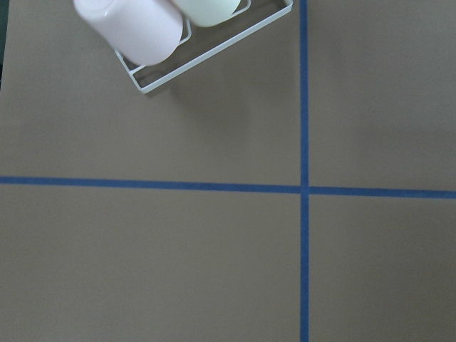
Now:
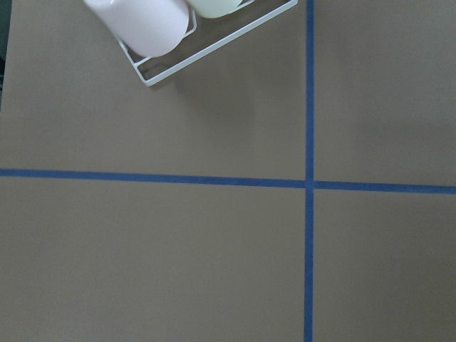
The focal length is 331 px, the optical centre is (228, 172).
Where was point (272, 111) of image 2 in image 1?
[267, 117]
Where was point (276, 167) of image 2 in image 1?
[271, 173]
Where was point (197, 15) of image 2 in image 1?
[191, 23]
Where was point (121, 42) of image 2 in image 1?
[116, 50]
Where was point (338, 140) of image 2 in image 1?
[333, 146]
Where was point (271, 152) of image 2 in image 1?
[266, 159]
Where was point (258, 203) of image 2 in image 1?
[254, 209]
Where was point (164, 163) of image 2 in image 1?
[160, 170]
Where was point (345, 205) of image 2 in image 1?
[340, 210]
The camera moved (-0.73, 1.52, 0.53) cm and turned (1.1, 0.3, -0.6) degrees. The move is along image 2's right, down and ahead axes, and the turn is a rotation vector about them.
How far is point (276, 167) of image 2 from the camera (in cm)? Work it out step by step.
Same point in image 1: (271, 173)
Lens distortion: small
Corrected for the turn = (271, 173) rotated by (-1.1, -0.3, 0.6) degrees = (269, 180)
Shift in y = 180 − 167 = 13 px
Pixels from centre = 180 − 172 = 8 px
Depth = (focal length × move down − pixels from centre × move ahead) ÷ shift = (331 × 1.52 − 8 × 0.53) ÷ 13 = (503.12 − 4.24) ÷ 13 = 498.88 ÷ 13 = 38.4 cm
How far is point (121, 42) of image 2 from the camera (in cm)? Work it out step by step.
Same point in image 1: (116, 50)
Lens distortion: small
Corrected for the turn = (116, 50) rotated by (-1.1, -0.3, 0.6) degrees = (116, 56)
Shift in y = 56 − 42 = 14 px
Pixels from centre = 56 − 172 = -116 px
Depth = (focal length × move down − pixels from centre × move ahead) ÷ shift = (331 × 1.52 − (-116) × 0.53) ÷ 14 = (503.12 − (-61.48)) ÷ 14 = 564.6 ÷ 14 = 40.3 cm
